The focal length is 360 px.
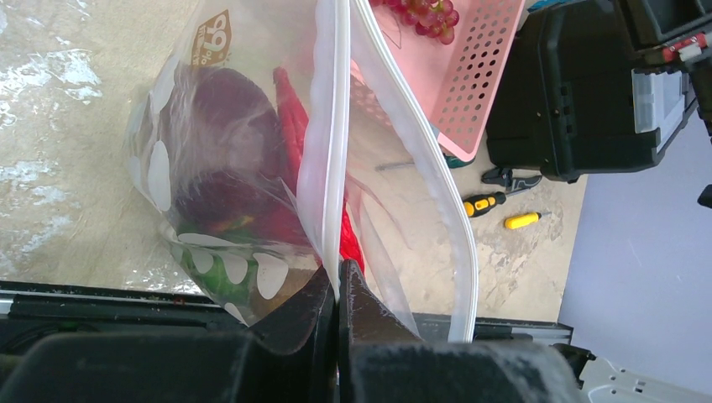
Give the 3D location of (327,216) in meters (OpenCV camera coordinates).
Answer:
(-0.010, 0.004, 0.111)

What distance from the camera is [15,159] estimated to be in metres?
0.238

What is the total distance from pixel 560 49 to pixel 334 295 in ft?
1.422

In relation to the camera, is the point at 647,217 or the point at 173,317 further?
the point at 647,217

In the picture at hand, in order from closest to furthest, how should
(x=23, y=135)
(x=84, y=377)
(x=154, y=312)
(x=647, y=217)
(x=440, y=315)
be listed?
(x=84, y=377), (x=23, y=135), (x=154, y=312), (x=440, y=315), (x=647, y=217)

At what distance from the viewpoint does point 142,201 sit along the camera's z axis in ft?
0.935

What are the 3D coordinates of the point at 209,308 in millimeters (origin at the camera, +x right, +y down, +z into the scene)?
(-135, 94, 322)

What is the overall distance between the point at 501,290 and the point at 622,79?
37.5 centimetres

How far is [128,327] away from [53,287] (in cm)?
6.0

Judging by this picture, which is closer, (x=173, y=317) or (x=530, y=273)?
(x=173, y=317)

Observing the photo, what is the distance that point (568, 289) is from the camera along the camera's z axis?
836mm

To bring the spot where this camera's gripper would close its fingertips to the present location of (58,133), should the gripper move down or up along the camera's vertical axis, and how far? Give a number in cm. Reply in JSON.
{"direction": "up", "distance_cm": 7.3}

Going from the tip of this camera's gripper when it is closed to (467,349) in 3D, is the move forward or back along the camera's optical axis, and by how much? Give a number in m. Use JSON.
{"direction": "back", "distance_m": 0.116}

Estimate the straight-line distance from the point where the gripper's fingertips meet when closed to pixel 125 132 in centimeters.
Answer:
22.4

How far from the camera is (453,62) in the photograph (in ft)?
1.536

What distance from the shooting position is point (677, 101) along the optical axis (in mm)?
434

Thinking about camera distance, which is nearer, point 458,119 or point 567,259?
point 458,119

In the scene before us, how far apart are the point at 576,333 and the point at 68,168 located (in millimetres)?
937

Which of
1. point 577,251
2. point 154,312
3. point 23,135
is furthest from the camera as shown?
point 577,251

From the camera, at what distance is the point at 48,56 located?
24.3 cm

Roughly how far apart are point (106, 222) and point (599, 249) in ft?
2.973

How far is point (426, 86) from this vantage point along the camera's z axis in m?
0.460

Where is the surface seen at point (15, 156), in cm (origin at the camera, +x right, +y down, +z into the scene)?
(-22.9, -3.1, 23.8)

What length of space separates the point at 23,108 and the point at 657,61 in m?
0.414

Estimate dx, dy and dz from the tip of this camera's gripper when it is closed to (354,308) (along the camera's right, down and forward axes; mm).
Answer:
(6, 2, -58)

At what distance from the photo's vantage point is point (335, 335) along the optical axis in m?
0.073

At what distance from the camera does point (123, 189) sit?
0.907 ft
